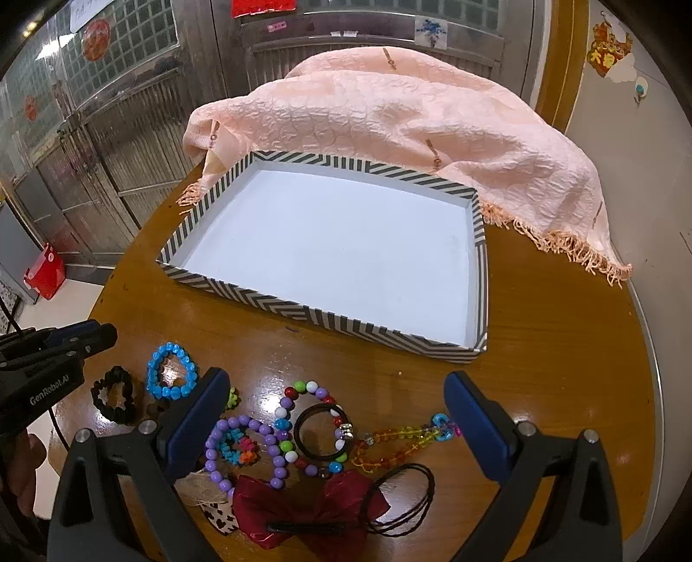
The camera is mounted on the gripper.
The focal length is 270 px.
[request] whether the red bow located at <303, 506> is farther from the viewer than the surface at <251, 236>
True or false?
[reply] False.
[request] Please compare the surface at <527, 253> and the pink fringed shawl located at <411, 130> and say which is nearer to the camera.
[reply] The surface at <527, 253>.
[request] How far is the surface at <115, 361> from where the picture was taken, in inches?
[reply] 8.5in.
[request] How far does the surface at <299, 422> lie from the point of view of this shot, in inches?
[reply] 7.3in.
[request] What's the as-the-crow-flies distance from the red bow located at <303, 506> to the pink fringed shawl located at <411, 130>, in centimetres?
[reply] 46.8cm.
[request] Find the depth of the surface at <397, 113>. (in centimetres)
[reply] 32.4cm.
